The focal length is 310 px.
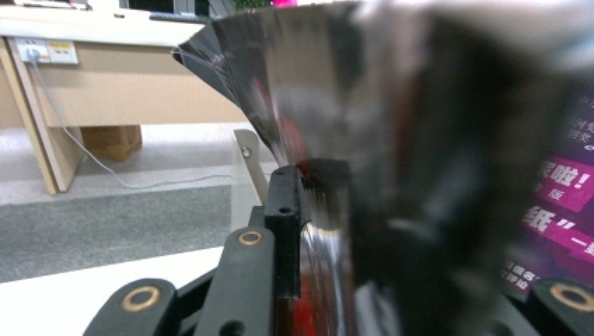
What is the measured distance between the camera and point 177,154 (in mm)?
1830

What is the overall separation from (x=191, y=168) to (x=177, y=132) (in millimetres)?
494

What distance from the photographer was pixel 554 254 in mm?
157

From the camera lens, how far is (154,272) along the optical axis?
320mm

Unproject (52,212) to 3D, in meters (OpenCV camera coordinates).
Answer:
(-1.044, 0.187, 1.289)

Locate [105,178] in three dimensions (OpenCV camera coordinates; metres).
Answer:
(-0.971, 0.052, 1.538)

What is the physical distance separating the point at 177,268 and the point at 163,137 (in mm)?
1848

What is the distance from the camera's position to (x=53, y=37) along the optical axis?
3.531 feet

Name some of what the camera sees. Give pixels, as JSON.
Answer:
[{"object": "magazine", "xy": [392, 160]}]

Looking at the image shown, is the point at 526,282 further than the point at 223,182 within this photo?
No

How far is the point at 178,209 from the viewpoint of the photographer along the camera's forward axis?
4.638 ft

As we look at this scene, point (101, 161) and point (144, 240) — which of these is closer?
point (144, 240)

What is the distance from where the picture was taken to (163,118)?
1384mm

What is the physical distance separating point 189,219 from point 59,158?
64.6 centimetres

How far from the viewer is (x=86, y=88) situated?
1.212m

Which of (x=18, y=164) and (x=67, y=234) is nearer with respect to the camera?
(x=67, y=234)

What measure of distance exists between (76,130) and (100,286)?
1.505 metres

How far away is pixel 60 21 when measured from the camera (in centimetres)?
108.3
